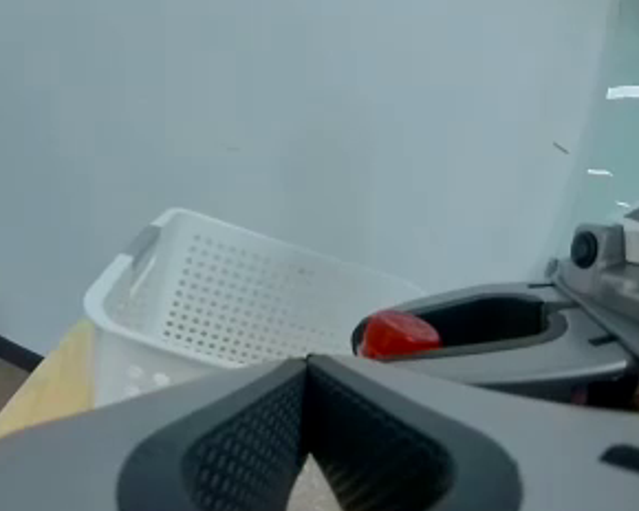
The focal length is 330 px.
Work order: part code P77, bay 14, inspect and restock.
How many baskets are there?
There is one basket.
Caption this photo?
A gripper's-eye view of a white perforated basket, with a red object at another gripper.
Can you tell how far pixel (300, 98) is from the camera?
84.2 centimetres
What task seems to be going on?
A robot gripper seems to be moving a red object to or from a basket.
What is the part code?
The part code is P77.
